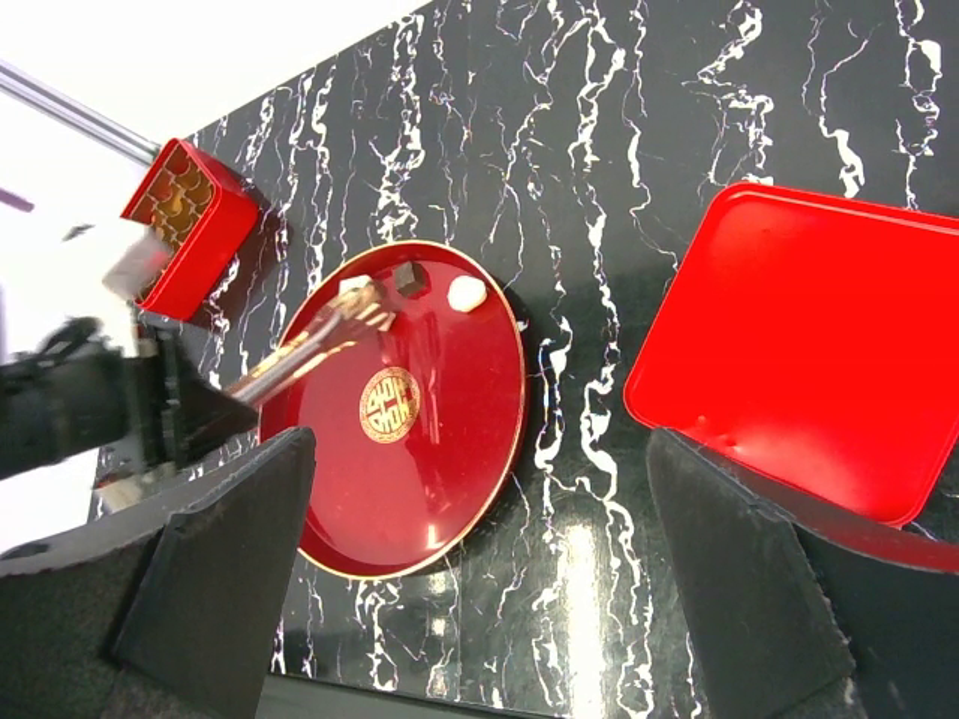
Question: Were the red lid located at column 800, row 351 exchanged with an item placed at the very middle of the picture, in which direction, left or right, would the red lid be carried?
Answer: left

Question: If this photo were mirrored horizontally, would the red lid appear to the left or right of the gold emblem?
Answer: left

